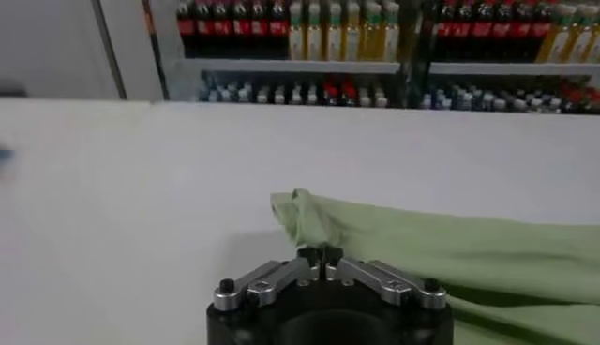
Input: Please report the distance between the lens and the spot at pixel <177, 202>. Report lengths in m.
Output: 0.345 meters.
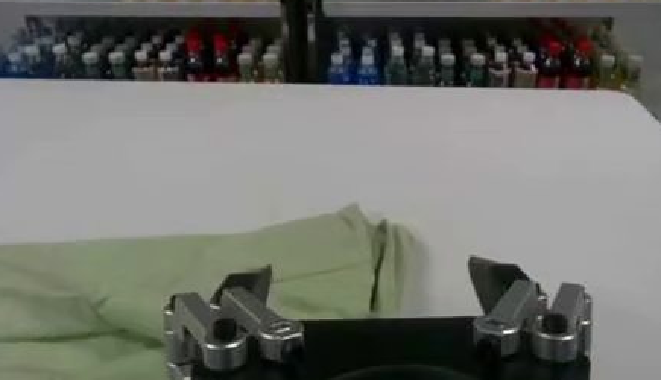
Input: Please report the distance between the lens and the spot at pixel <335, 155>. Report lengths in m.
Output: 0.495 meters.
